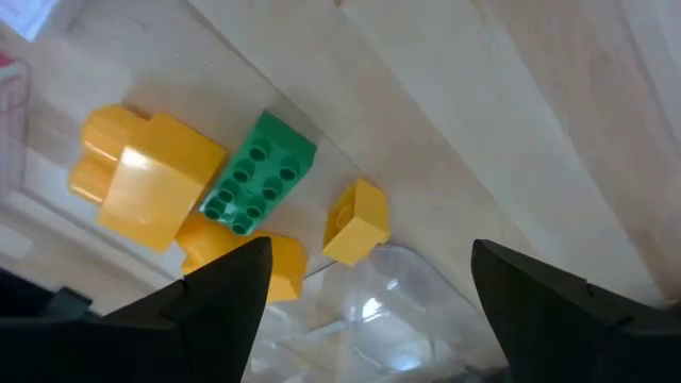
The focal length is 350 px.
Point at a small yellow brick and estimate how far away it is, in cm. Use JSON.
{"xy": [356, 219], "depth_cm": 16.8}
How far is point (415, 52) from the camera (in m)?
0.145
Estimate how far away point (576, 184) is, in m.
0.178
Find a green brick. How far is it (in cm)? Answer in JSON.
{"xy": [258, 185], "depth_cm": 17.2}
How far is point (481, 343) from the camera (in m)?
0.276
